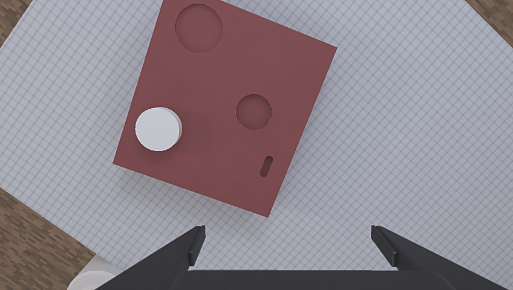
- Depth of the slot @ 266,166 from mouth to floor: 0.7 centimetres
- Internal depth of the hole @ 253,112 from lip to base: 0.5 centimetres
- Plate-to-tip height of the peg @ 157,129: 1.6 centimetres
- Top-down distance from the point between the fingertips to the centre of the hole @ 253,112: 3.9 centimetres
